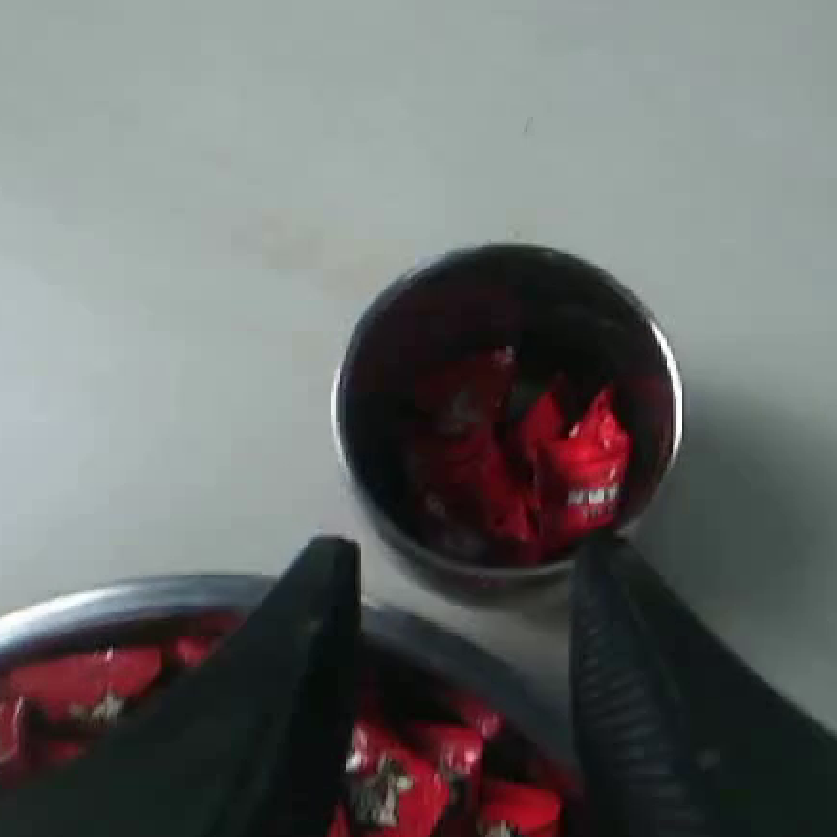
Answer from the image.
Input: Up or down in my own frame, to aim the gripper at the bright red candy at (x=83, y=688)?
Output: down
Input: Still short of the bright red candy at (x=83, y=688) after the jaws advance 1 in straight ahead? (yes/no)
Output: yes
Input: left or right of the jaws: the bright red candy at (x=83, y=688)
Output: left
